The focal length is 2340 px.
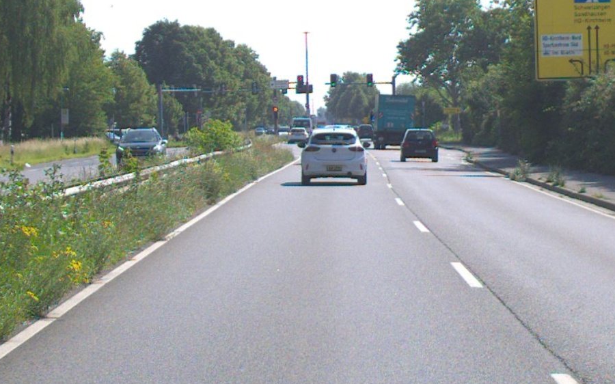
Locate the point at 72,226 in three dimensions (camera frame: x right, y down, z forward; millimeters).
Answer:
(-2254, 329, 22491)

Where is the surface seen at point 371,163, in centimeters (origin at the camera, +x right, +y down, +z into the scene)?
(162, -71, 5942)

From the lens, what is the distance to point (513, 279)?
79.6ft

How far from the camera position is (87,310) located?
19.5m

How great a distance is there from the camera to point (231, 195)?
150 feet

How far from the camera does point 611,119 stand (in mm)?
73473

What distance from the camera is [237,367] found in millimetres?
15266

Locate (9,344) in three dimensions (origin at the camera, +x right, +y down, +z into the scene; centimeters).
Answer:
(-211, 108, 1667)

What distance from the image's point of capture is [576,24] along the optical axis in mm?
78895

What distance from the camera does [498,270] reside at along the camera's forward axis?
25.5 metres

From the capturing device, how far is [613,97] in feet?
238

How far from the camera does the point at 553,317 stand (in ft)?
63.8
